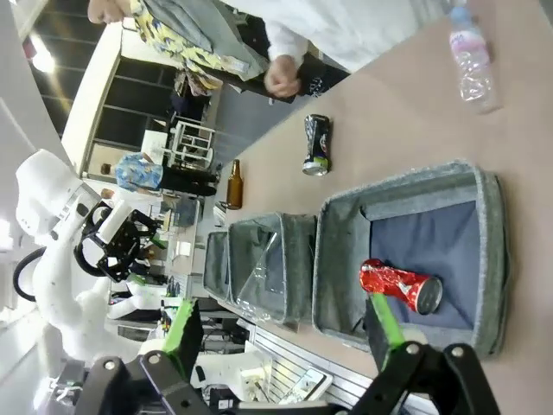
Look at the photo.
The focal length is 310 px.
Actual length of the dark can at (317, 143), please. Report lengths in centimeters. Don't use digits.
thirteen centimetres

Guess how far the Can basket at (492, 258) is from the lens. Report lengths in centimeters. Don't use digits.
twenty-six centimetres

How far away from the viewer does the dark can at (317, 143) sit (centimeters)? Don't use digits.
sixty-five centimetres

Determine the distance from the red can at (400, 285) to the Can basket at (492, 258). Report lengths in centimeters. Don't use digits.
fifteen centimetres

